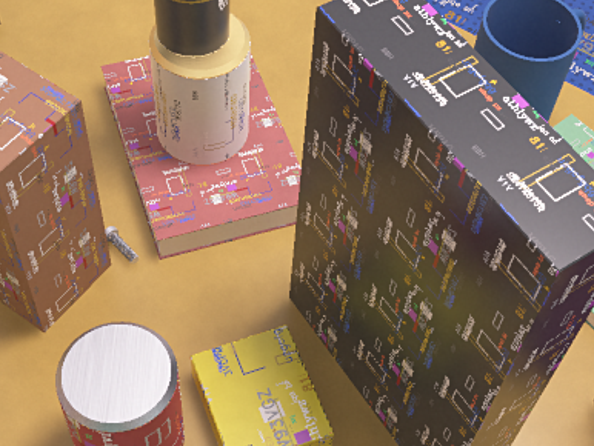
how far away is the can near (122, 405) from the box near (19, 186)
5.8 inches
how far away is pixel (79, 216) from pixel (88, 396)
5.8 inches
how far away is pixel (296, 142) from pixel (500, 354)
15.1 inches
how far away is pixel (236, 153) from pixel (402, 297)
10.3 inches
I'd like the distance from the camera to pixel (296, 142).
34.1 inches
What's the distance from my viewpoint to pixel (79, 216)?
27.7 inches
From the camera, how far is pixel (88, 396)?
24.0 inches
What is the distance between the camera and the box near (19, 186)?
24.4 inches
